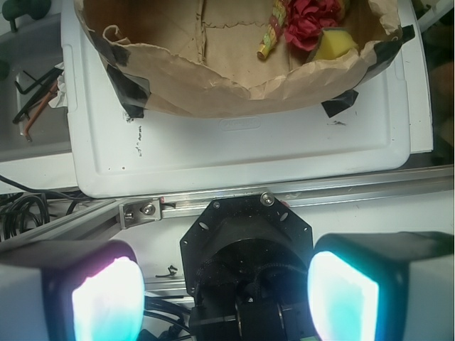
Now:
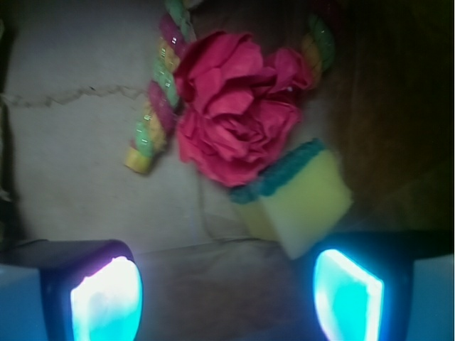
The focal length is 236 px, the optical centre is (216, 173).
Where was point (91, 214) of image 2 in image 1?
[238, 76]
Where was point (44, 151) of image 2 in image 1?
[220, 47]
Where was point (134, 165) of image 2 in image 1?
[262, 51]
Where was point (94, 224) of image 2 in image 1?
[239, 81]
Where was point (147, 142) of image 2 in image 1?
[269, 41]
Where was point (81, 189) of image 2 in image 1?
[235, 64]
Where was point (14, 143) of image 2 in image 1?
[206, 43]
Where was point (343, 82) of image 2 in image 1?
[357, 14]
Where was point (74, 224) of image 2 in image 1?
[230, 80]
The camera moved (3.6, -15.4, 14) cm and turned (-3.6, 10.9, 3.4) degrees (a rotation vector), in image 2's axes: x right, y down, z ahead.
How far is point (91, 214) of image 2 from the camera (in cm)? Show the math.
In image 1: (238, 76)
Lens distortion: small
With the camera's turn undone = (238, 76) rotated by (3.6, -10.9, -3.4) degrees = (187, 58)
Parallax in y = 58 - 214 = -156 px
Pixels from centre = 58 - 173 = -115 px
Depth = (focal length * move down - pixels from centre * move ahead) / parallax = (236 * (-15.4) - (-115) * 14) / (-156) = (-3634.4 - (-1610)) / (-156) = -2024.4 / (-156) = 13.0 cm
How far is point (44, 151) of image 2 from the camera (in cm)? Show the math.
In image 1: (220, 47)
Lens distortion: too large to triangulate
Depth by eye: about 12.0 cm
